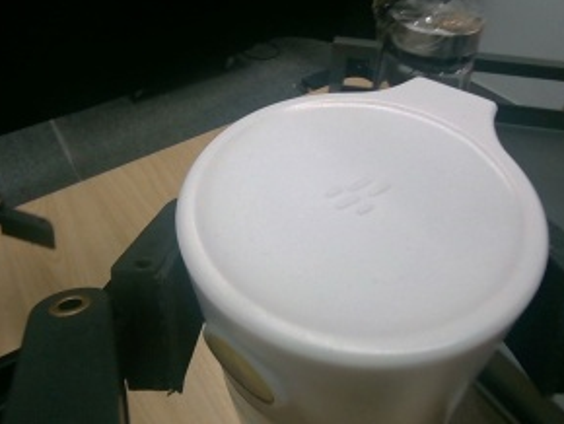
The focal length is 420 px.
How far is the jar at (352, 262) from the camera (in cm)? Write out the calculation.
Real size ≈ 6.1 cm
Opposite edges: (192, 287), (548, 233)
Size in pixels = √((548 - 192)² + (287 - 233)²) = 360 px
Distance from the camera = focal length · real size / size in pixels = 420 · 6.1 / 360 = 7.1 cm
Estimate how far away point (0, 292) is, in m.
0.40
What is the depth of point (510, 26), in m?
1.45
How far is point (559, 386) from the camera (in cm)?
7.8
